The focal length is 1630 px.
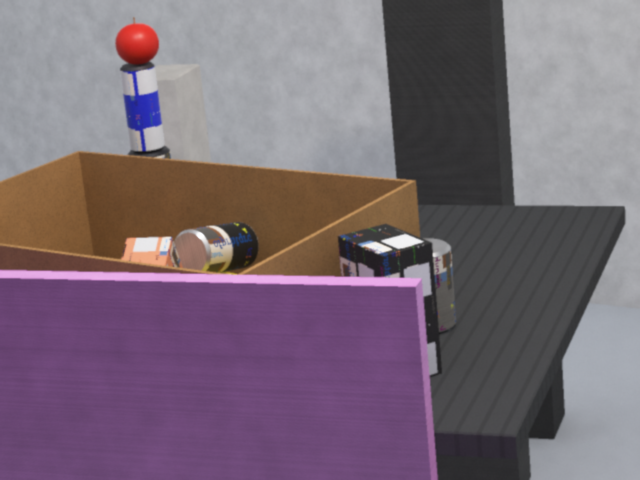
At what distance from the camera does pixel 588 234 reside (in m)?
2.415

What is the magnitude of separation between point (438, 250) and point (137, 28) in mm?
656

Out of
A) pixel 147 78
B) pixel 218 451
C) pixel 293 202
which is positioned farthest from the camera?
pixel 147 78

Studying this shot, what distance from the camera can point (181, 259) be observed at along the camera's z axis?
7.292ft

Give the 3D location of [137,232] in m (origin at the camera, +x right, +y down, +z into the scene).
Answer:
(-0.276, -0.011, 2.466)

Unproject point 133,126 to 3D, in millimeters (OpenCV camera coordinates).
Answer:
(-284, -173, 2476)

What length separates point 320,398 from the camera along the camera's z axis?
1.414m

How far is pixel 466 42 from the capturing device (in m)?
3.161

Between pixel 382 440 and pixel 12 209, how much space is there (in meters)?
1.114

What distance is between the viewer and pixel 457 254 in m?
2.384

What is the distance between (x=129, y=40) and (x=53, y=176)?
233 mm

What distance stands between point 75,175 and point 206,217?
24.0 centimetres

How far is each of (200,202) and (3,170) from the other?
332.2 cm

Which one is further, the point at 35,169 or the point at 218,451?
the point at 35,169

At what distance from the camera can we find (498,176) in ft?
10.592

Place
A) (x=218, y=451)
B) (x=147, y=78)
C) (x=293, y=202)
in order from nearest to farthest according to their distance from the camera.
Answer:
(x=218, y=451), (x=293, y=202), (x=147, y=78)

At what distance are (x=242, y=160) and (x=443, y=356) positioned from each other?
9.989 feet

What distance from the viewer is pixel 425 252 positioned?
1912 mm

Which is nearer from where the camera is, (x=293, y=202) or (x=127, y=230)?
(x=293, y=202)

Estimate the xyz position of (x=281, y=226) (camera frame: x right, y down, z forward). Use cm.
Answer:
(-5.5, -1.9, 230.5)

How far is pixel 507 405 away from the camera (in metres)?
1.859

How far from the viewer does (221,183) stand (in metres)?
2.343
